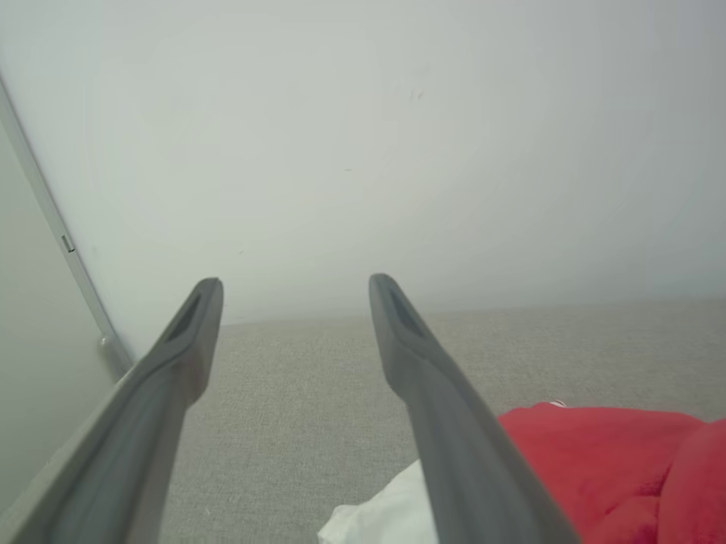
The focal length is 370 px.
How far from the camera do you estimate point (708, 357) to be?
0.35 m

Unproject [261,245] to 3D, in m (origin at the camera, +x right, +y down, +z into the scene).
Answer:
(-0.178, -0.045, 0.627)

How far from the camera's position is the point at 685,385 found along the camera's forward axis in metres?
0.32

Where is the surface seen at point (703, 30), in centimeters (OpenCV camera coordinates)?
(42.0, -29.8, 47.2)

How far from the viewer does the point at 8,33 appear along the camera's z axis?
1.579 ft

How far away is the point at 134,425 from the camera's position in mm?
59

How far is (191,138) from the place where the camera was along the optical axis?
1.811ft

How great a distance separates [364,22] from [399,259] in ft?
1.14

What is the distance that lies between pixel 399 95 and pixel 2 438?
79.5cm

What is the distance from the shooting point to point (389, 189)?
57.5 cm

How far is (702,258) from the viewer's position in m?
0.60

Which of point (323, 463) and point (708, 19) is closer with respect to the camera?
point (323, 463)

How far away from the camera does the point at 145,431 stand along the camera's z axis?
60 mm

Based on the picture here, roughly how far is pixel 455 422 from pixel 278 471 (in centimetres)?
26.2

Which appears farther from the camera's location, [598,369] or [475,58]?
[475,58]

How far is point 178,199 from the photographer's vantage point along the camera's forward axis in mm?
596

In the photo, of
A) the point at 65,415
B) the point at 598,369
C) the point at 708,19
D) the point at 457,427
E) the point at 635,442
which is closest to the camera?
the point at 457,427

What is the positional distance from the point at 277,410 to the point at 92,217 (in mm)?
556

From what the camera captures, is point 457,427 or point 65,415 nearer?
point 457,427

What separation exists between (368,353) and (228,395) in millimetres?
153

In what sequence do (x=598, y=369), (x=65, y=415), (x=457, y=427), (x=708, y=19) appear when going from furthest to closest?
(x=65, y=415) → (x=708, y=19) → (x=598, y=369) → (x=457, y=427)

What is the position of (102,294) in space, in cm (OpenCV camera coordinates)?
(-53.6, 4.8, 69.5)

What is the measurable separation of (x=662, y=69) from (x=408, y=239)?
387 mm
